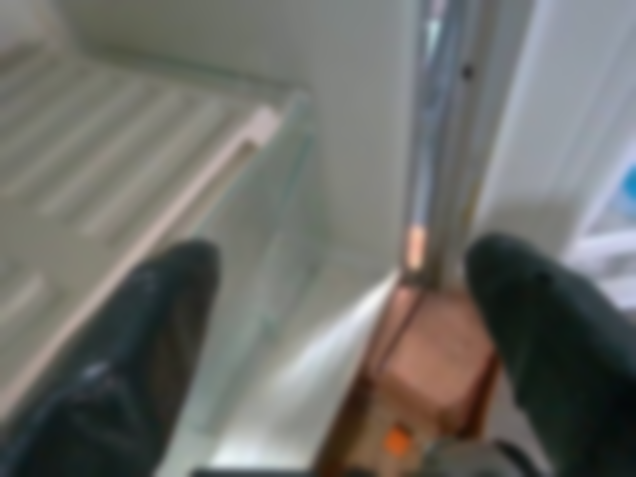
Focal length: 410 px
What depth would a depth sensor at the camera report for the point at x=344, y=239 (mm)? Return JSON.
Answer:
{"value_mm": 455}
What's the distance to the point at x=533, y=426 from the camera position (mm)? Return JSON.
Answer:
{"value_mm": 77}
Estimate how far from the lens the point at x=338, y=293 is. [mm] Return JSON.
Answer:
{"value_mm": 437}
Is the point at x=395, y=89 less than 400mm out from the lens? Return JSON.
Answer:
{"value": true}
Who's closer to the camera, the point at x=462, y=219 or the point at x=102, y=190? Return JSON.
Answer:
{"value": "point at x=102, y=190"}
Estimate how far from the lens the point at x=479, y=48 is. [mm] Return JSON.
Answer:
{"value_mm": 238}
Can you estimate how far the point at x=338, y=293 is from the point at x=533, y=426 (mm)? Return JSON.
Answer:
{"value_mm": 361}
